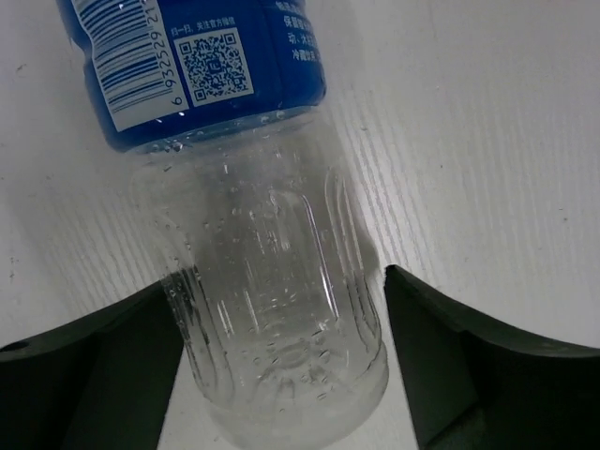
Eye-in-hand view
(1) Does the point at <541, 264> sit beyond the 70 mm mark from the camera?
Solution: yes
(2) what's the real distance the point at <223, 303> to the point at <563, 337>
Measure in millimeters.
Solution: 164 mm
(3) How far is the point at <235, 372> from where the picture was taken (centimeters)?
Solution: 15.7 cm
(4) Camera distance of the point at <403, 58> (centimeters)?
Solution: 14.3 cm
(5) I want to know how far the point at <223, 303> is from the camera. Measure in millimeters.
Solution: 150 mm
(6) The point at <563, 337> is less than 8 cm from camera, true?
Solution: no
